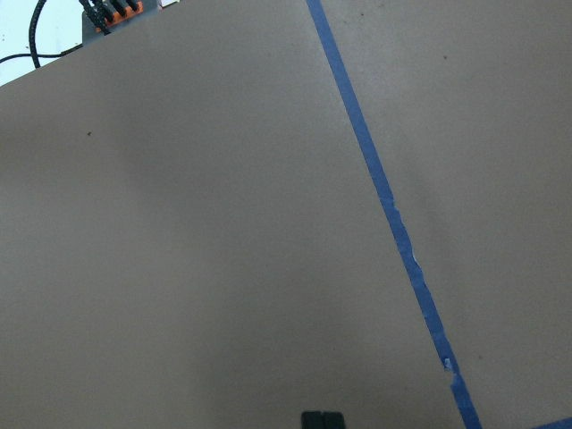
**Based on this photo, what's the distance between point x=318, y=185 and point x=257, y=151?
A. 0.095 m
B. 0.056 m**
B

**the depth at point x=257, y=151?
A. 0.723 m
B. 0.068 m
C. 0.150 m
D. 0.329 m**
D

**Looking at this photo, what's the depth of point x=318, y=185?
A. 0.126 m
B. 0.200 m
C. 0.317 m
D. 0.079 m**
C

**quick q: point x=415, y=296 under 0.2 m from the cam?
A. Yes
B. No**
B

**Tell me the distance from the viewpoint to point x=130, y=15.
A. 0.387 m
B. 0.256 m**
A

